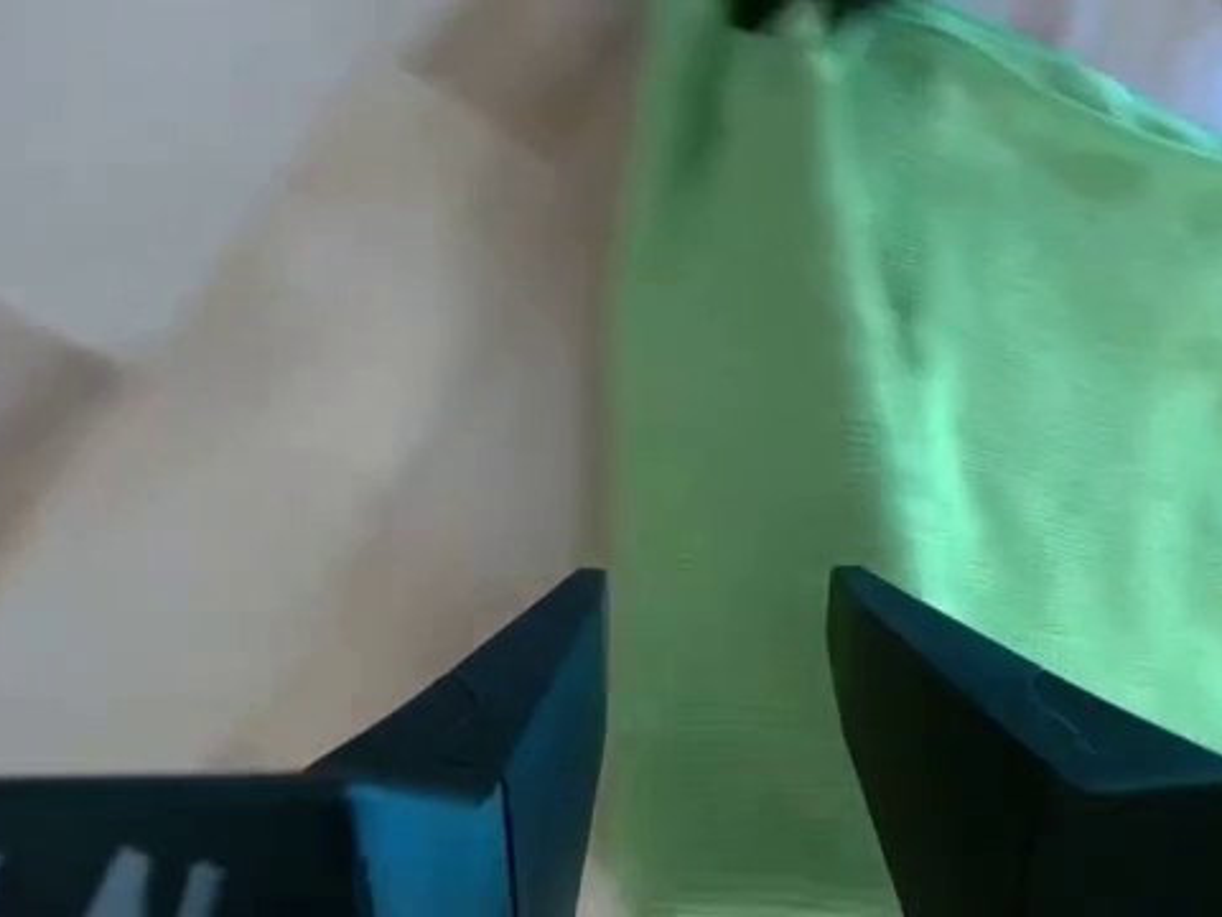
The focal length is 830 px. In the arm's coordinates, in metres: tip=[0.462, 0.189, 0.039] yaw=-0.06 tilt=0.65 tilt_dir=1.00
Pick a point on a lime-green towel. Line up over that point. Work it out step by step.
Lime-green towel: at (989, 317)
Going straight down, the gripper lands at: (619, 609)
Offset right in the picture: about 0.088 m
Offset up in the picture: about 0.067 m
Picture right, in the arm's axes = (cos(yaw), sin(yaw)) = (cos(-0.06), sin(-0.06)) = (0.998, -0.060)
Picture up, in the arm's axes = (-sin(yaw), cos(yaw)) = (0.060, 0.998)
Move = offset right * picture right + offset up * picture up = 0.088 * (0.998, -0.060) + 0.067 * (0.060, 0.998) = (0.092, 0.062) m
Goal = tip + move = (0.462, 0.189) + (0.092, 0.062) = (0.554, 0.251) m
Length of the move = sqrt(0.092^2 + 0.062^2) = 0.111 m
Lined up to begin with (within 0.02 m)? 0.111 >= 0.02, so no
